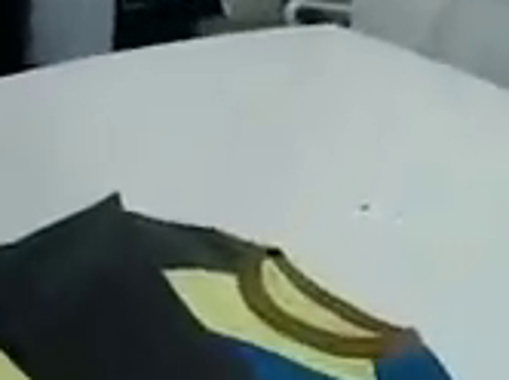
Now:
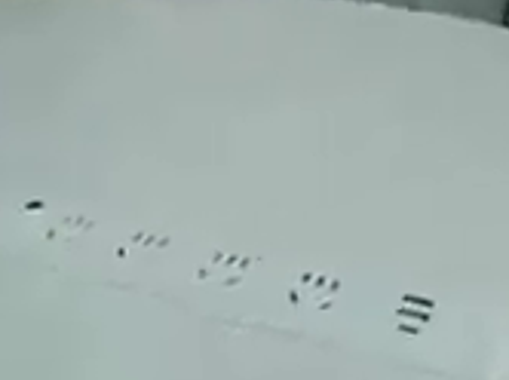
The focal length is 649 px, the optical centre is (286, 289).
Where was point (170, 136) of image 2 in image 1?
[469, 195]
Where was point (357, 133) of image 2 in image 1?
out of view
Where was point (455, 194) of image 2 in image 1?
out of view
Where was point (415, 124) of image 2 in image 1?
out of view
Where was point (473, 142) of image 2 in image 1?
out of view
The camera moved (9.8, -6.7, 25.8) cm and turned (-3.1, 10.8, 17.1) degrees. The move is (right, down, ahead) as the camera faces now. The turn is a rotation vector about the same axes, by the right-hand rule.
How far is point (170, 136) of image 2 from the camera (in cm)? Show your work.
Match in image 1: (469, 195)
Lens distortion: too large to triangulate
Estimated depth: about 39.8 cm
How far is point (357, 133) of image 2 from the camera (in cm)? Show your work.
Match in image 1: out of view, so can't triangulate
Estimated depth: about 41.3 cm
